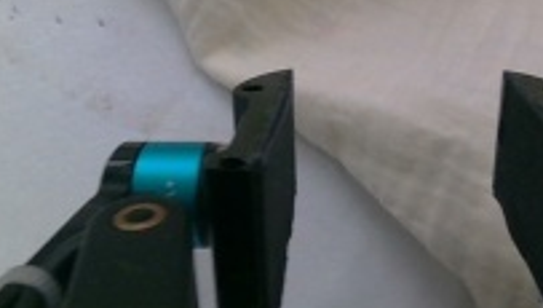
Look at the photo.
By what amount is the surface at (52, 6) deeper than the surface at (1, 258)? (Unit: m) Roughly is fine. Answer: 0.04
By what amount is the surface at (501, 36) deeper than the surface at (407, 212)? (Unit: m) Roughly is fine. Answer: 0.03
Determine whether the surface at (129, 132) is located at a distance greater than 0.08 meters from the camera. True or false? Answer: True.
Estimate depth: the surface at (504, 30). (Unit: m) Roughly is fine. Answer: 0.17
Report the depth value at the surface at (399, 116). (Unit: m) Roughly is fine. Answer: 0.15
